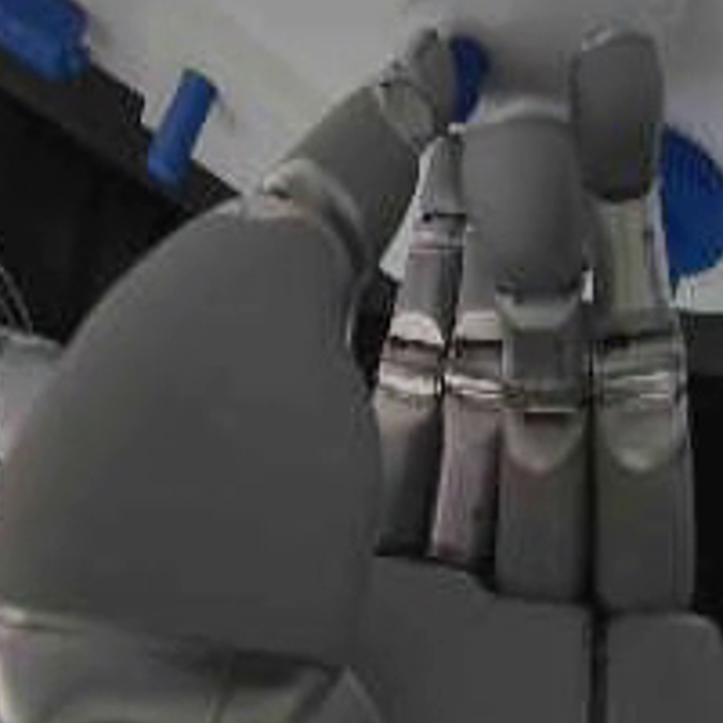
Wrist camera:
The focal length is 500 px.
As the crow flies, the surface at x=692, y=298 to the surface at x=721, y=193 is 0.075 m.
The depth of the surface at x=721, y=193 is 0.108 m.
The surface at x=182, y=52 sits 0.177 m from the camera.
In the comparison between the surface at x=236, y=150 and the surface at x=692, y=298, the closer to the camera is the surface at x=692, y=298.
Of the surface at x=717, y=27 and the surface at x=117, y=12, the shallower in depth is the surface at x=717, y=27.
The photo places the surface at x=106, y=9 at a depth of 0.174 m.
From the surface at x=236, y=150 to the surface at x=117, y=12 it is 0.078 m.
